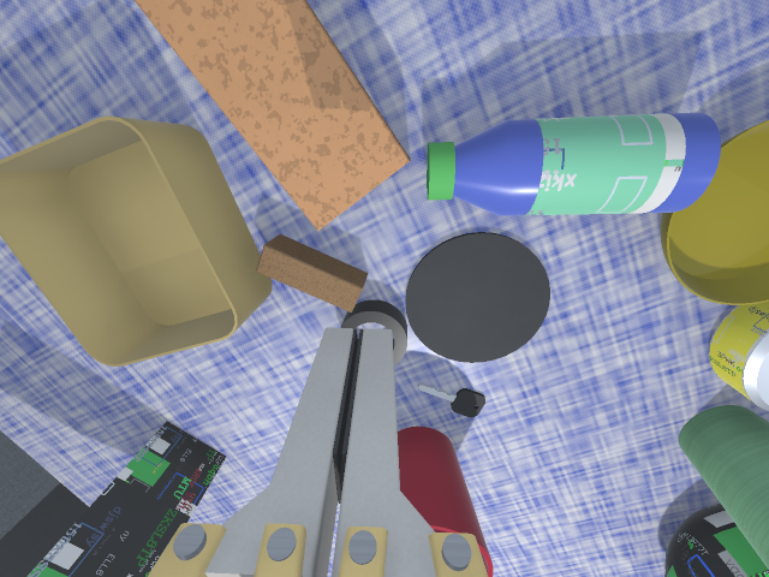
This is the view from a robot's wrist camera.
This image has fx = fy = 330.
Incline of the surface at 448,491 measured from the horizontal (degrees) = 81
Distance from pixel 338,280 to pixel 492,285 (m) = 0.105
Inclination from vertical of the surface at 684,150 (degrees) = 72
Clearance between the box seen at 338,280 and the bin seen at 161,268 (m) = 0.008
